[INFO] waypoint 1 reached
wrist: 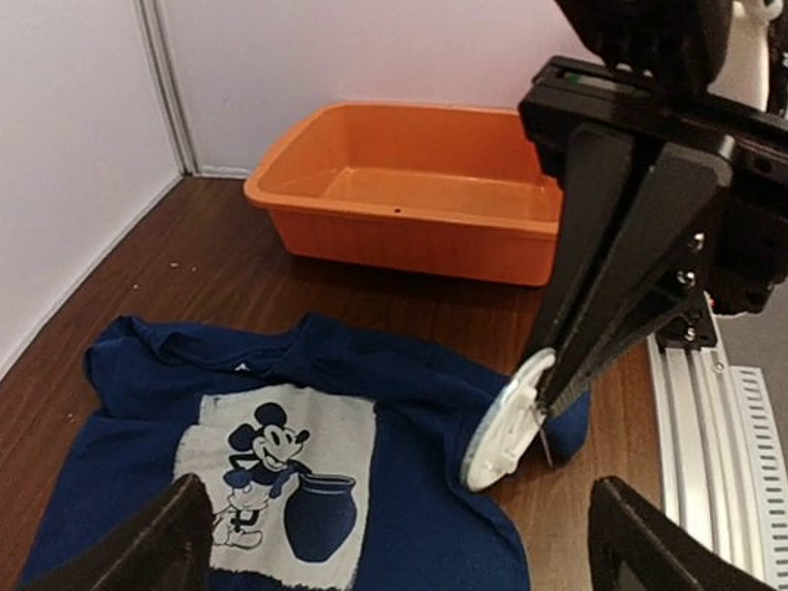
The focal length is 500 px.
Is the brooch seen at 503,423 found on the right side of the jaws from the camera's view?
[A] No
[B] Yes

[B]

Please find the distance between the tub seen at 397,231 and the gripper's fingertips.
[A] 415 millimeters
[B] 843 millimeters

[A]

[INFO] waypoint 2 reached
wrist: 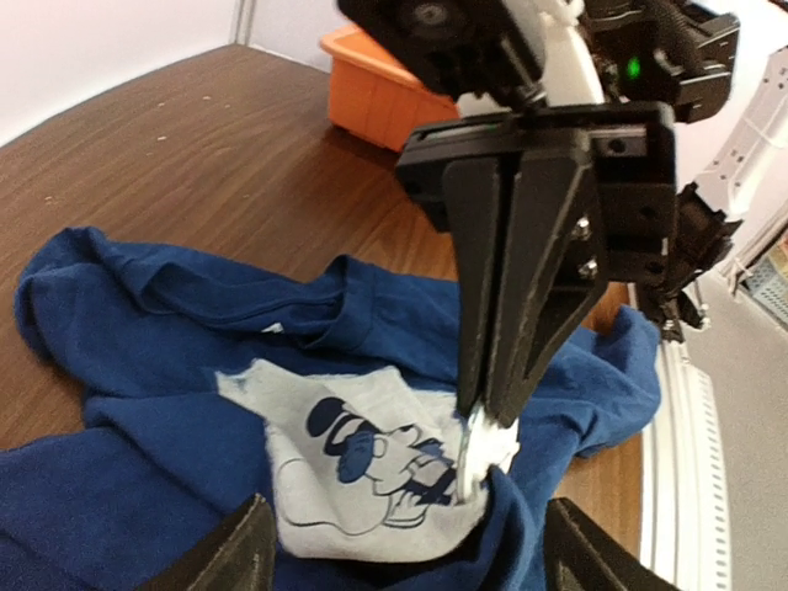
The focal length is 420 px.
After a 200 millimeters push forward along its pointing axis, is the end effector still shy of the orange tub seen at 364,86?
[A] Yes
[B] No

[A]

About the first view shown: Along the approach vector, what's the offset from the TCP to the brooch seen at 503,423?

23 millimeters

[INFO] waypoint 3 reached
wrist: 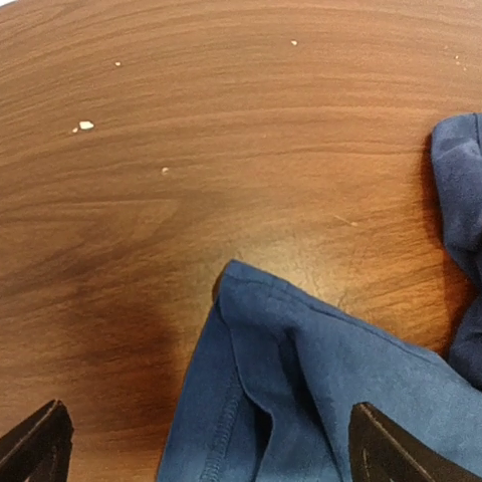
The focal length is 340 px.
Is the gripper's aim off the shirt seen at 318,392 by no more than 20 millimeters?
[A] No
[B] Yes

[A]

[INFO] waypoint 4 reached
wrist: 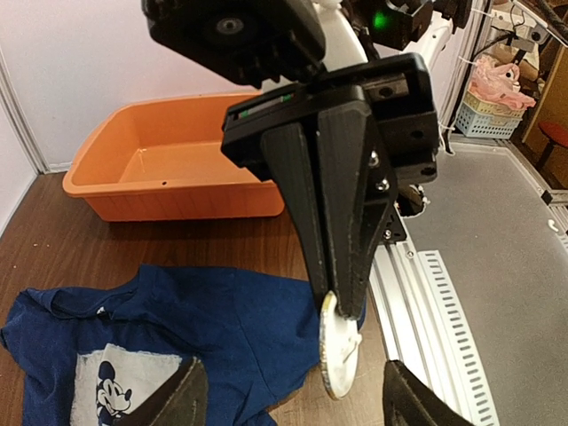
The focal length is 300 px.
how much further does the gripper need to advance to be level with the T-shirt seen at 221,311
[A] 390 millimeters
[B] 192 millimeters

[B]

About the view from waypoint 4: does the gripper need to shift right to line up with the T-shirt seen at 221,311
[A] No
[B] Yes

[A]

